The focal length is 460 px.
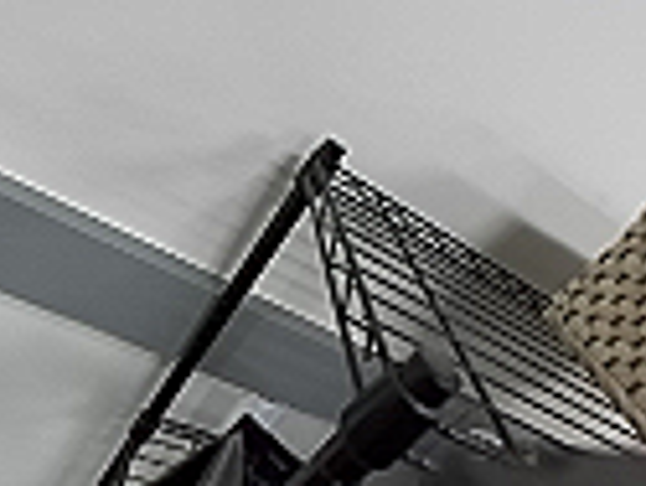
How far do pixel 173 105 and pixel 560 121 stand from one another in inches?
18.02

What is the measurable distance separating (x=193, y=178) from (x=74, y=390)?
0.39 meters

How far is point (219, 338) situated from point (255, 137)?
10.45 inches

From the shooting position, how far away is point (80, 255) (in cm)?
53.0

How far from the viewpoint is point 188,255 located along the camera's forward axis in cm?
58.6

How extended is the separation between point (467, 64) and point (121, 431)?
71.9 cm

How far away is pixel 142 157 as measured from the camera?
523 millimetres

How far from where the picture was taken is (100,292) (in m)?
0.55

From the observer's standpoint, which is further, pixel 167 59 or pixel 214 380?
pixel 214 380

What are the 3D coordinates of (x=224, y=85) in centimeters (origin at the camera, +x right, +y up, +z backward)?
(-10.7, 17.1, -50.3)

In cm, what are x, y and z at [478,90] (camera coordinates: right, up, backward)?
(17.8, 17.6, -54.9)

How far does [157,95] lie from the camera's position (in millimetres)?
498

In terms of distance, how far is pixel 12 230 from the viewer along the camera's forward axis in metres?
0.51

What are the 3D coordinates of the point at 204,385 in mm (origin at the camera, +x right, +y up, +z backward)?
(-180, -215, -685)

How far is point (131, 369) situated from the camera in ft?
2.17

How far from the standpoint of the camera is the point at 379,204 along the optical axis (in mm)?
543

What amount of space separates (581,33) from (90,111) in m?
0.55

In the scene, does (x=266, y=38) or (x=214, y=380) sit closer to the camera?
(x=266, y=38)

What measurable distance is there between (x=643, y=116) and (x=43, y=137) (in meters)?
0.71

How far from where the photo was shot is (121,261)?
21.18 inches
